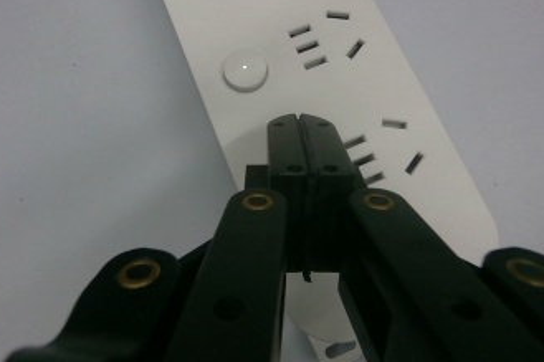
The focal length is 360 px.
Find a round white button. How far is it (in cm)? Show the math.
Location: (245, 66)
Opposite edges: (224, 71), (267, 71)
Size in the image = 267 - 224 = 43 px
Actual size ~ 1.4 cm
Distance = focal length * actual size / size in the image = 360 * 1.4 / 43 = 11.7 cm
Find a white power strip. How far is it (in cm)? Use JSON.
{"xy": [291, 47], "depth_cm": 12.3}
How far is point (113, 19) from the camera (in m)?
0.16
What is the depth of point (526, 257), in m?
0.06
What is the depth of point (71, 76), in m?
0.15
